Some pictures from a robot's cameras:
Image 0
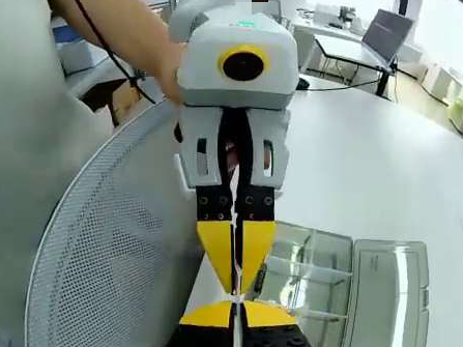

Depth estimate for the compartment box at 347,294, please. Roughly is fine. 207 mm from the camera.
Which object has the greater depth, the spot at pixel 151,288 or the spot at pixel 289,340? The spot at pixel 151,288.
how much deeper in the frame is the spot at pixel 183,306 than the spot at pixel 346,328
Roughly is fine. The spot at pixel 183,306 sits 84 mm further back.
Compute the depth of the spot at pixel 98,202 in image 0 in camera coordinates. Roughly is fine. 208 mm.
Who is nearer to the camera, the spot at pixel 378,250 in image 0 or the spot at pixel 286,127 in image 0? That's the spot at pixel 286,127 in image 0.
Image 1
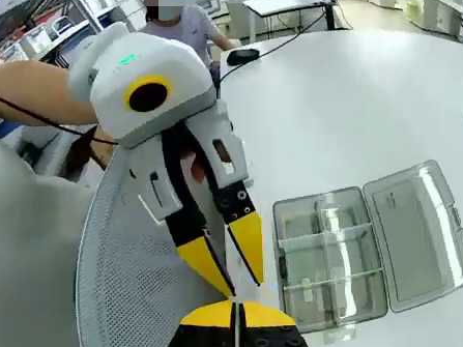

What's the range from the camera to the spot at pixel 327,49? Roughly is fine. The camera is 525 mm from the spot at pixel 327,49.
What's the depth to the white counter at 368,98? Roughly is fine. The white counter at 368,98 sits about 378 mm away.
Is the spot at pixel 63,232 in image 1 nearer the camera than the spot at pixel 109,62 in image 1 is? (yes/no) no
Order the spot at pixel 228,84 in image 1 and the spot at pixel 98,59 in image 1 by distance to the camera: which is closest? The spot at pixel 98,59 in image 1, it seems.
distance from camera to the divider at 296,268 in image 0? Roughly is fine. Approximately 240 mm.
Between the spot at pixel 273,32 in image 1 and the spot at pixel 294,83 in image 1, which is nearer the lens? That's the spot at pixel 294,83 in image 1.
